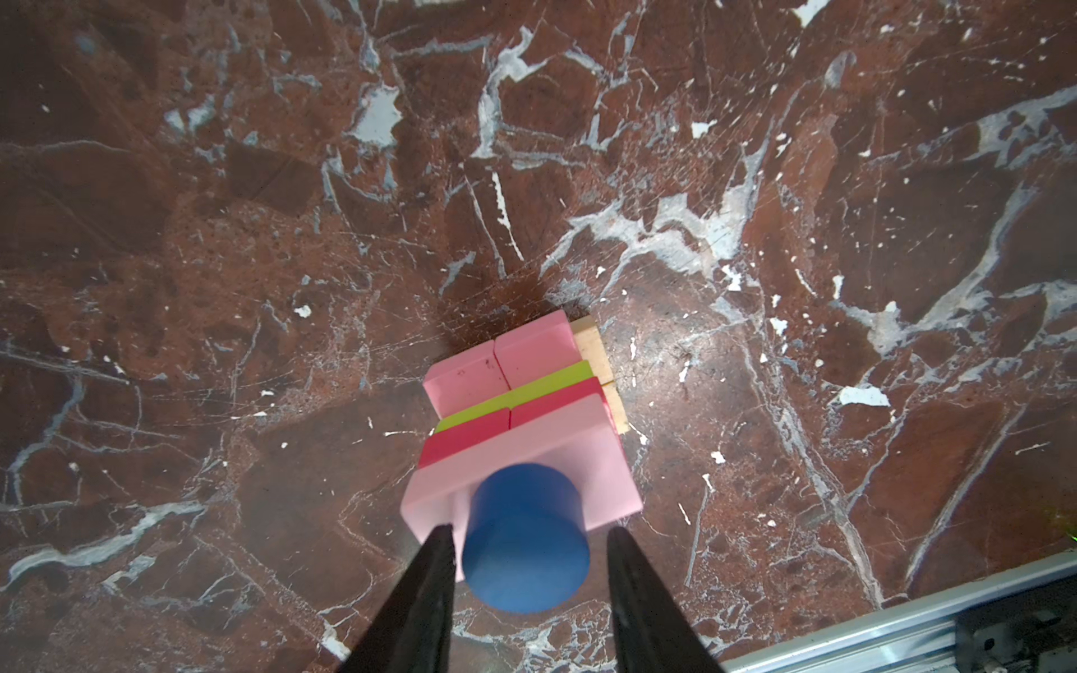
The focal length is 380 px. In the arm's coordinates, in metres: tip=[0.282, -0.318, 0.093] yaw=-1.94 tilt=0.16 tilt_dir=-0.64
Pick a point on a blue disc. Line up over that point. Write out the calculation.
Blue disc: pixel (525, 543)
Where the gripper would land: (533, 554)
Error right in the image ≈ -0.002 m
Error up in the image ≈ 0.011 m
Image right, in the arm's axes = (cos(yaw), sin(yaw)) = (cos(-1.94), sin(-1.94)) = (-0.361, -0.933)
Image up, in the arm's axes = (-sin(yaw), cos(yaw)) = (0.933, -0.361)
Move = error right × image right + error up × image up = -0.002 × (-0.361, -0.933) + 0.011 × (0.933, -0.361) = (0.011, -0.002) m
Target = tip + move = (0.282, -0.318) + (0.011, -0.002) = (0.293, -0.320) m
Length of the move = √(0.011² + (-0.002)²) = 0.011 m
Lined up to begin with (within 0.02 m)? 0.011 < 0.02, so yes
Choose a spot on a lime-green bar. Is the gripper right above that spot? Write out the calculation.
Lime-green bar: pixel (578, 372)
Where the gripper would land: (533, 554)
Error right in the image ≈ 0.018 m
Error up in the image ≈ 0.026 m
Image right, in the arm's axes = (cos(yaw), sin(yaw)) = (cos(-1.94), sin(-1.94)) = (-0.361, -0.933)
Image up, in the arm's axes = (-sin(yaw), cos(yaw)) = (0.933, -0.361)
Move = error right × image right + error up × image up = 0.018 × (-0.361, -0.933) + 0.026 × (0.933, -0.361) = (0.018, -0.026) m
Target = tip + move = (0.282, -0.318) + (0.018, -0.026) = (0.300, -0.344) m
Length of the move = √(0.018² + (-0.026)²) = 0.032 m
Lined up (within 0.02 m)? 0.032 ≥ 0.02, so no
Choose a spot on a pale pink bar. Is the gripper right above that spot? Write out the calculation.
Pale pink bar: pixel (465, 379)
Where the gripper would land: (533, 554)
Error right in the image ≈ -0.022 m
Error up in the image ≈ 0.020 m
Image right, in the arm's axes = (cos(yaw), sin(yaw)) = (cos(-1.94), sin(-1.94)) = (-0.361, -0.933)
Image up, in the arm's axes = (-sin(yaw), cos(yaw)) = (0.933, -0.361)
Move = error right × image right + error up × image up = -0.022 × (-0.361, -0.933) + 0.020 × (0.933, -0.361) = (0.027, 0.013) m
Target = tip + move = (0.282, -0.318) + (0.027, 0.013) = (0.309, -0.305) m
Length of the move = √(0.027² + 0.013²) = 0.030 m
Lined up (within 0.02 m)? 0.030 ≥ 0.02, so no
